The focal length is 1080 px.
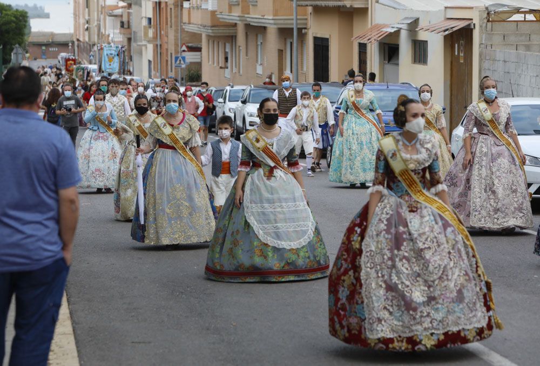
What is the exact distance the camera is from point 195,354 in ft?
23.4

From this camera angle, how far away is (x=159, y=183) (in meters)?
11.5

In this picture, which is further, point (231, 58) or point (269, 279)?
point (231, 58)

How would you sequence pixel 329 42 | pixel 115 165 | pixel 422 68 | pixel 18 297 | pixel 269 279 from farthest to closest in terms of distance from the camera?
pixel 329 42
pixel 422 68
pixel 115 165
pixel 269 279
pixel 18 297

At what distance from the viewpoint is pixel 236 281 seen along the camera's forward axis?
378 inches

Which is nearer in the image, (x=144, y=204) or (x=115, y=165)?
(x=144, y=204)

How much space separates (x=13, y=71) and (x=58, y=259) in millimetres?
940

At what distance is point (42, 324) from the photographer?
522 cm

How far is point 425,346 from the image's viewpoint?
21.1 ft

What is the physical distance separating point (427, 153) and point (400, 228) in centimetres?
59

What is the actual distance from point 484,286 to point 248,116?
73.7 ft

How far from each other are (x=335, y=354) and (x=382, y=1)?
2860cm

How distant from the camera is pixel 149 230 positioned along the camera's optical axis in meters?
11.7

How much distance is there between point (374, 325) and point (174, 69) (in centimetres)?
6693

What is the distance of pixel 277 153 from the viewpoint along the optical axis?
9648mm

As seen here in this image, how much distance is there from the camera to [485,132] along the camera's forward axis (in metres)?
12.4

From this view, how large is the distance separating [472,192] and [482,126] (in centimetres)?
75

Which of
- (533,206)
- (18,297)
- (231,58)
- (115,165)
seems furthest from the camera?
(231,58)

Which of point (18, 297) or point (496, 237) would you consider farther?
point (496, 237)

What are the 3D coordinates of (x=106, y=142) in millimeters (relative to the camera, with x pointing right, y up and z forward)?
(-2724, 664, 18031)

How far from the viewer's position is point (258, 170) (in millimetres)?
9688

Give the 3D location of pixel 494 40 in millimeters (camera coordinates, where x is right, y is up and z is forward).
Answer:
(5351, 3392, 25812)

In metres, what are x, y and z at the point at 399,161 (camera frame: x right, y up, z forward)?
(0.83, 0.14, 6.91)
